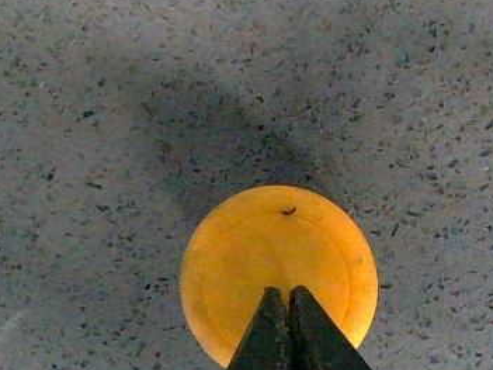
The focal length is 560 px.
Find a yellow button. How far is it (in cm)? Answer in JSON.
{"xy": [284, 238], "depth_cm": 10.8}
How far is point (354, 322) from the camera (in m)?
0.106
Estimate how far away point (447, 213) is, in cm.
17.6
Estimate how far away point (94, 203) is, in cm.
19.1
